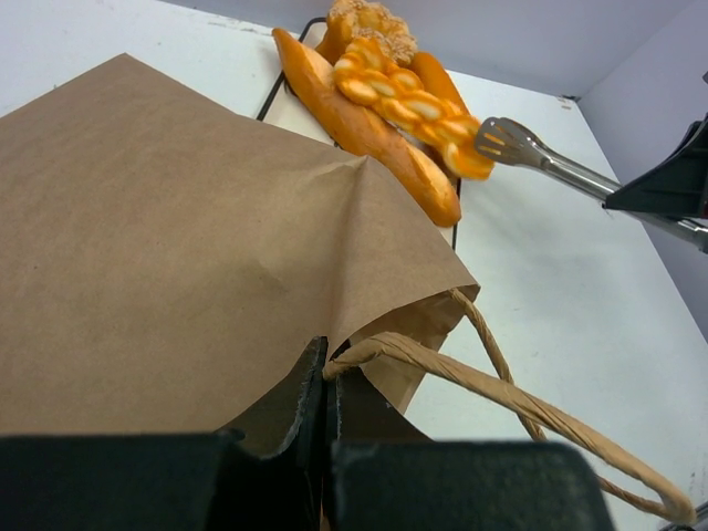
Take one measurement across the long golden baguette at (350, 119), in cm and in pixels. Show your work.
Real span ≈ 29.4 cm
Edge pixels: (279, 51), (457, 220)
Apparent span = sqrt((457 - 279)^2 + (220 - 51)^2) = 245 px
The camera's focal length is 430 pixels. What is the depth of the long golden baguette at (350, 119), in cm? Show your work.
Depth = focal length * real span / apparent span = 430 * 29.4 / 245 = 51.6 cm
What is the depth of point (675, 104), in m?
0.765
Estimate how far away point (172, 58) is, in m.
0.477
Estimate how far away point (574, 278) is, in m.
0.618
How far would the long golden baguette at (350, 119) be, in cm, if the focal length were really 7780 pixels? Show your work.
Depth = focal length * real span / apparent span = 7780 * 29.4 / 245 = 933.6 cm
